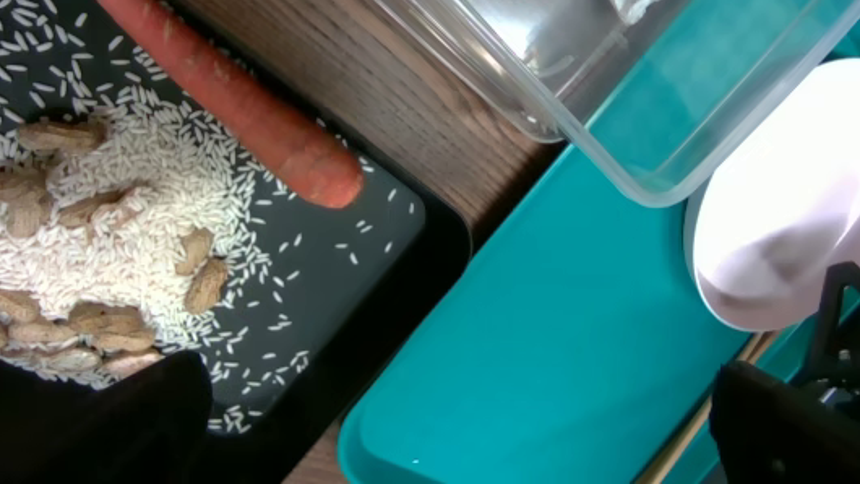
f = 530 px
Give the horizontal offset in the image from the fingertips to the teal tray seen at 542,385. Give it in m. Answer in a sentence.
Lining my fingers up with the teal tray seen at 542,385 takes a sideways move of 0.052m to the right.
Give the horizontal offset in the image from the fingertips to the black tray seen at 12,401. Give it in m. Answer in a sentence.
Lining my fingers up with the black tray seen at 12,401 takes a sideways move of 0.196m to the left.
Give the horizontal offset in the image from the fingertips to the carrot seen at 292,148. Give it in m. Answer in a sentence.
Lining my fingers up with the carrot seen at 292,148 takes a sideways move of 0.068m to the left.
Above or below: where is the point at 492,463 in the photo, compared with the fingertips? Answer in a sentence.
In the photo, the point at 492,463 is below the fingertips.
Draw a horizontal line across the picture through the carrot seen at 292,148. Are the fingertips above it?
No.
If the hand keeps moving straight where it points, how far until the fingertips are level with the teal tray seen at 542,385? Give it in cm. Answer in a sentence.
Depth-wise, along the approach, the teal tray seen at 542,385 lies in front of the fingers by 18.1cm.
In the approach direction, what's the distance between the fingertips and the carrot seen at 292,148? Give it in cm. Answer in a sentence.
Measured along the approach axis, the fingertips are short of the carrot seen at 292,148 by 12.7cm.
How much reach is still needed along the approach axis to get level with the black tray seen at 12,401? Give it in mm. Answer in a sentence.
To be level with the black tray seen at 12,401, the gripper must still advance 93mm.
